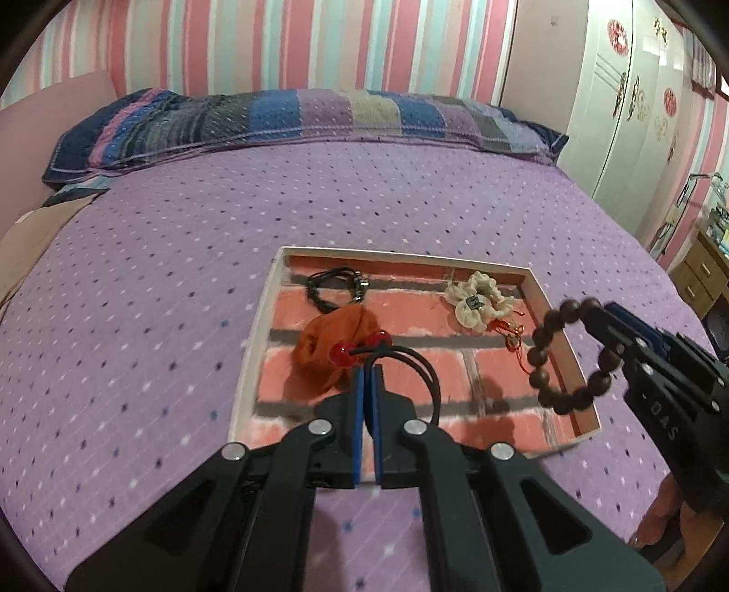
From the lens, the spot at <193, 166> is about 61.7 centimeters away.
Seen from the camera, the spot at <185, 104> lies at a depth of 81.6 centimeters.
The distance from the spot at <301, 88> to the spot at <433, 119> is 78.1 centimeters.
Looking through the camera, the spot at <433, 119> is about 81.5 centimeters away.
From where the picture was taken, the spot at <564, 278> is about 39.2 centimeters away.
